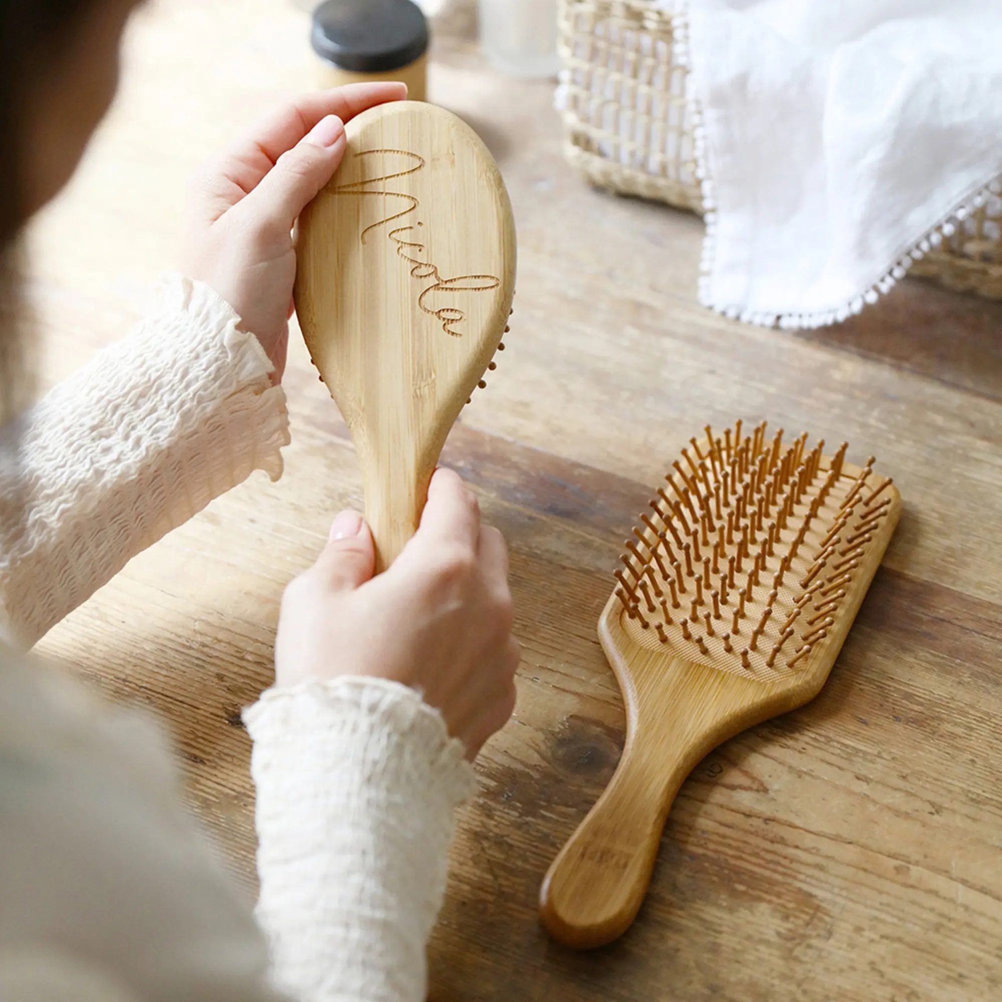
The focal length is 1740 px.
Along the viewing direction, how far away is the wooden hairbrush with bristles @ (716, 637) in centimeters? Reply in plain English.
Close to 69.7 centimetres.
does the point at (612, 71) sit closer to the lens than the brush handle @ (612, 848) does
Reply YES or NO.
NO
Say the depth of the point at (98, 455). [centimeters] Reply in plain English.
The camera is 67.5 centimetres from the point at (98, 455).
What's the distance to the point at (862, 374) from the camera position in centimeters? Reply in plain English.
Looks like 83.9 centimetres.
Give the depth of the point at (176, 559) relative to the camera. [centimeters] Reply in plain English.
The point at (176, 559) sits about 75.1 centimetres away.
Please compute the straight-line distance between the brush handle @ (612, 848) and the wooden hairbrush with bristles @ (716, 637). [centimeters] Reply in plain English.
10.7 centimetres
